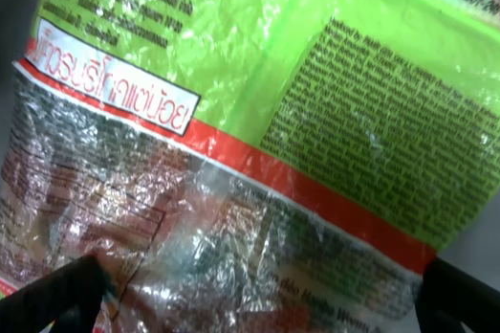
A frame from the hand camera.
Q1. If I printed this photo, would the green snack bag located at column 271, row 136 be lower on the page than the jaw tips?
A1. No.

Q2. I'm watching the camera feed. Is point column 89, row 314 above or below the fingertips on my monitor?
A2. Below.

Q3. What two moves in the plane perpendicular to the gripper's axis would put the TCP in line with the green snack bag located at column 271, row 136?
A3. Right by 0.2 in, up by 1.6 in.

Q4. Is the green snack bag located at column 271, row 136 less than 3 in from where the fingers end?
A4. Yes.

